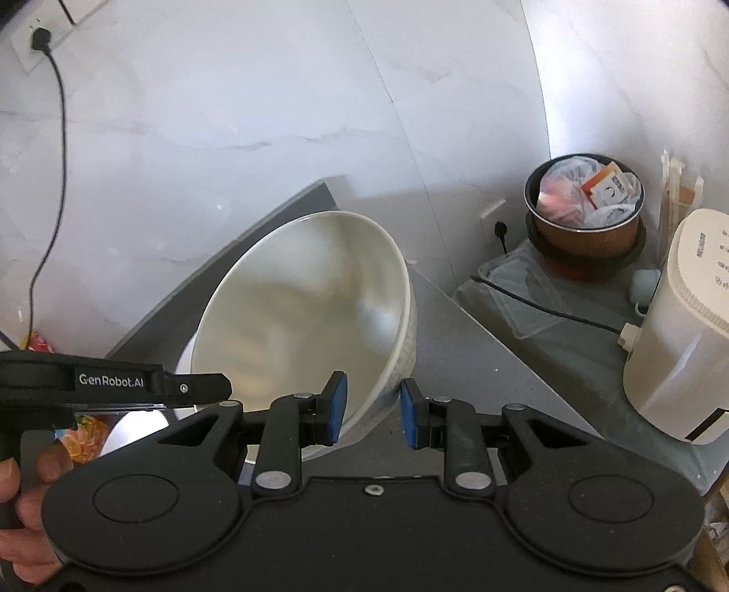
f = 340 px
Depth estimate for the surface at (245,256), please. In inches, please. A rough figure will do. Digits only.

8

how far away is the surface at (119,386) from the camera in this shot
In inches, please. A rough figure will do. Digits only.

4

camera to the surface at (250,63) distance pls
In inches, please. A rough figure will do. Digits only.

14

